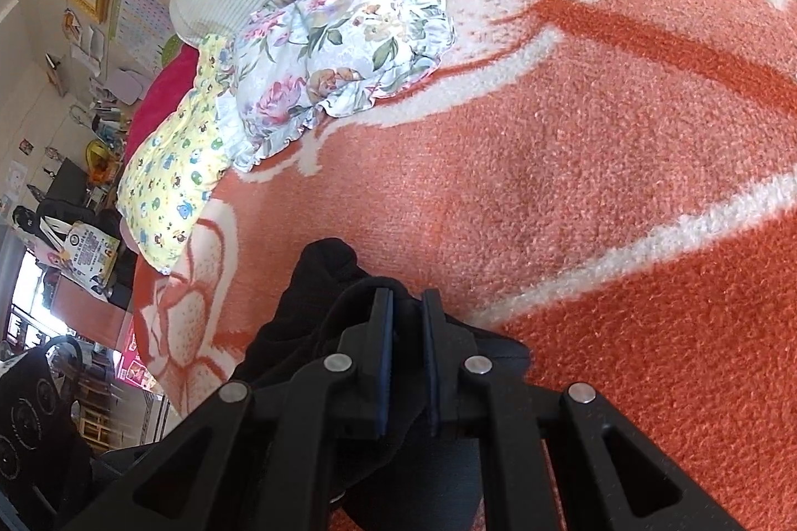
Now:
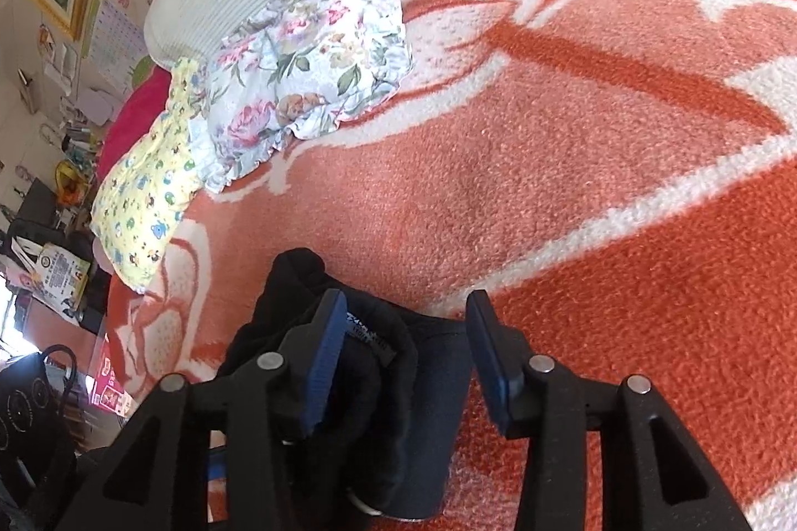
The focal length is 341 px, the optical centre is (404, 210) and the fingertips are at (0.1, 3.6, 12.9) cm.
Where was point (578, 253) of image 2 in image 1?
[645, 265]
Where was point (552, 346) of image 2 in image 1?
[611, 376]
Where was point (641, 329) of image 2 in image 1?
[709, 362]
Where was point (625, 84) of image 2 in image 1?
[694, 70]
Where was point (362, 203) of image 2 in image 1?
[399, 189]
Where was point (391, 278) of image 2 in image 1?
[429, 277]
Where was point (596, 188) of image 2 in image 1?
[667, 189]
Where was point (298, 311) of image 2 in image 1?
[326, 307]
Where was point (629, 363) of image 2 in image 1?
[692, 402]
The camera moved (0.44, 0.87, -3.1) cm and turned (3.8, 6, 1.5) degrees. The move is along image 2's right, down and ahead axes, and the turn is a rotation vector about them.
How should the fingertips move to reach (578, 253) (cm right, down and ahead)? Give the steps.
Match in image 1: (645, 265)
Lens distortion: too large to triangulate
Estimated depth: about 16.9 cm
Right of the camera: about 9.6 cm
Down from the camera: about 2.4 cm
From the fingertips = (right, down, depth) - fingertips = (9.6, 2.4, 16.9) - (0.1, 3.6, 12.9) = (9.5, -1.2, 4.0) cm
Between the fingers? no
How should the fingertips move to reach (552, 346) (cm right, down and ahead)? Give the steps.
Match in image 1: (611, 376)
Lens distortion: too large to triangulate
Estimated depth: about 14.7 cm
Right of the camera: about 7.3 cm
Down from the camera: about 6.8 cm
From the fingertips = (right, down, depth) - fingertips = (7.3, 6.8, 14.7) - (0.1, 3.6, 12.9) = (7.2, 3.2, 1.8) cm
Between the fingers? no
